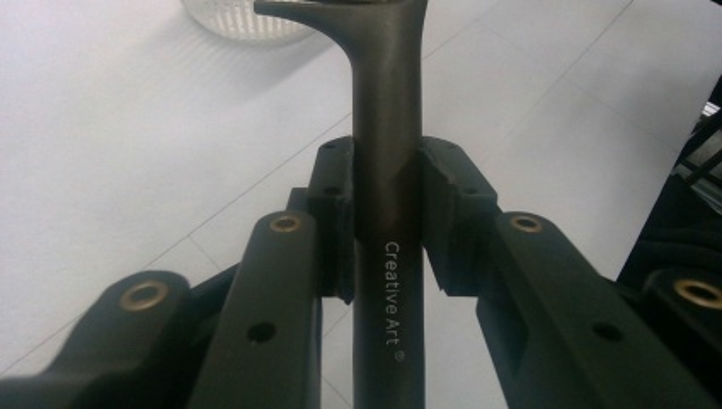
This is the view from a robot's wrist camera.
<question>Next: depth of the surface at (542, 97) minus depth of the surface at (131, 86). Give it in centimeters. Answer in a sentence.</question>
<answer>Subtracting the depth of the surface at (131, 86) from that of the surface at (542, 97) gives 5.1cm.</answer>
<question>Report the depth value at the surface at (634, 138). Give it in centimeters. Answer in a sentence.</question>
<answer>Looking through the camera, the surface at (634, 138) is about 29.3cm away.</answer>
<question>Let me check the distance from the surface at (290, 218) to the surface at (542, 97). Give it in centimeters. Answer in a sentence.</question>
<answer>Measured in 3D, the distance from the surface at (290, 218) to the surface at (542, 97) is 28.8cm.</answer>
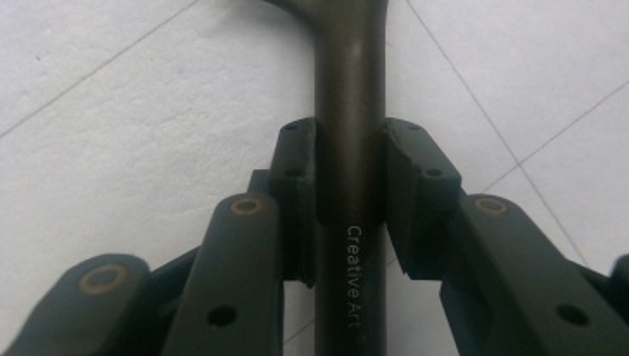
<question>Next: depth of the surface at (125, 18) minus depth of the surface at (152, 303). Give it in centimeters. Answer in a sentence.</question>
<answer>Subtracting the depth of the surface at (152, 303) from that of the surface at (125, 18) gives 4.0cm.</answer>
<question>Report the depth value at the surface at (500, 118). Give it in centimeters. Answer in a sentence.</question>
<answer>Looking through the camera, the surface at (500, 118) is about 11.1cm away.</answer>
<question>Let me check the distance from the surface at (152, 303) to the surface at (500, 118). Give it in centimeters. Answer in a sentence.</question>
<answer>Measured in 3D, the distance from the surface at (152, 303) to the surface at (500, 118) is 10.3cm.</answer>
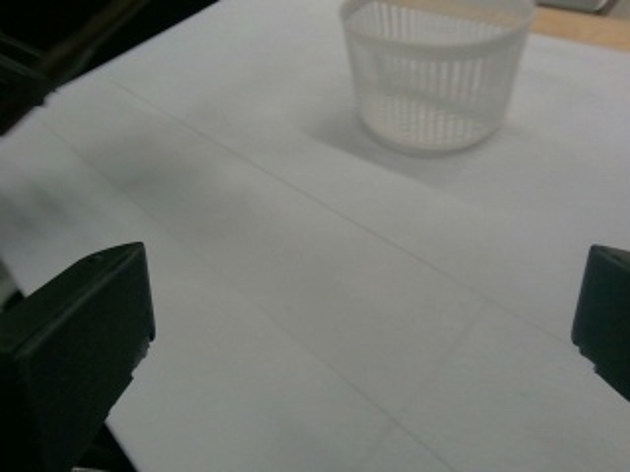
<question>Next: depth of the surface at (426, 30) minus depth of the surface at (400, 368). Give it in centimeters. Answer in a sentence.</question>
<answer>Subtracting the depth of the surface at (400, 368) from that of the surface at (426, 30) gives 12.5cm.</answer>
<question>Report the depth value at the surface at (465, 299). Give it in centimeters. Answer in a sentence.</question>
<answer>Looking through the camera, the surface at (465, 299) is about 25.8cm away.</answer>
<question>Let me check the distance from the surface at (465, 299) to the surface at (520, 136). Give it in centimeters. Answer in a sentence.</question>
<answer>Measured in 3D, the distance from the surface at (465, 299) to the surface at (520, 136) is 16.1cm.</answer>
